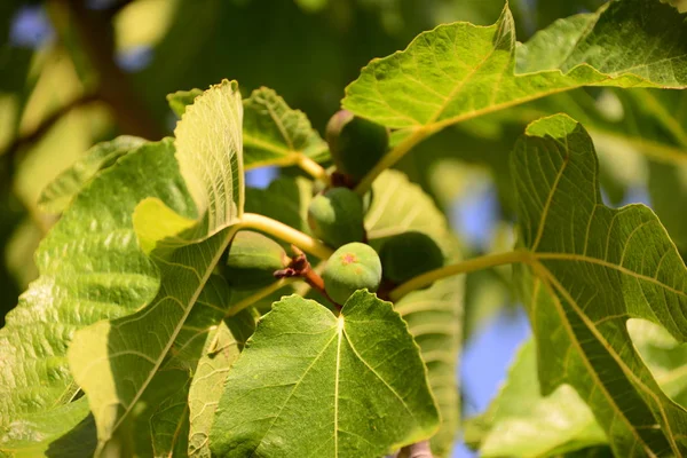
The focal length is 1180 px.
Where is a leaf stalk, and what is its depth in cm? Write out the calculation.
Pixel: (460, 269)
Endpoints: (389, 293), (529, 252)
Span in pixels = sqrt((529 - 389)^2 + (293 - 252)^2) = 146 px
Real span: about 6.6 cm
Distance from the camera = focal length * real span / span in pixels = 1180 * 6.6 / 146 = 53.3 cm
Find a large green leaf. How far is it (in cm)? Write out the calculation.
Pixel: (172, 257)
Endpoints: (100, 449), (237, 88)
Span in pixels = sqrt((237 - 100)^2 + (449 - 88)^2) = 386 px
Real span: about 15.3 cm
Distance from the camera = focal length * real span / span in pixels = 1180 * 15.3 / 386 = 46.8 cm
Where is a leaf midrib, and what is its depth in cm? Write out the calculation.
Pixel: (179, 325)
Endpoints: (108, 437), (236, 224)
Span in pixels = sqrt((236 - 108)^2 + (437 - 224)^2) = 249 px
Real span: about 9.8 cm
Distance from the camera = focal length * real span / span in pixels = 1180 * 9.8 / 249 = 46.4 cm
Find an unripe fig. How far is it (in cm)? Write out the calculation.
Pixel: (355, 143)
Endpoints: (337, 112), (371, 167)
Span in pixels = sqrt((371 - 337)^2 + (167 - 112)^2) = 65 px
Real span: about 3.0 cm
Distance from the camera = focal length * real span / span in pixels = 1180 * 3.0 / 65 = 54.5 cm
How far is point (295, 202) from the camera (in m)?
0.613
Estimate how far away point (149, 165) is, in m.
0.550
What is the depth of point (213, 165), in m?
0.477
